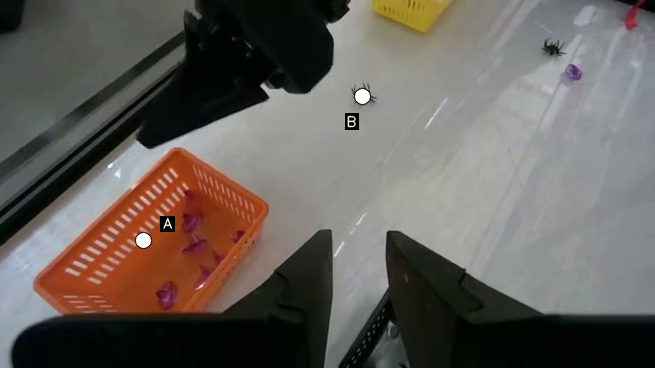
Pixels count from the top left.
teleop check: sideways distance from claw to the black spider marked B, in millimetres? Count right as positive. +29
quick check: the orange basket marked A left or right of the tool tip left
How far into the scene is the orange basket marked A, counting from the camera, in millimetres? 313
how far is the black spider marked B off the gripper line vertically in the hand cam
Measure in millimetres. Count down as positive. -22
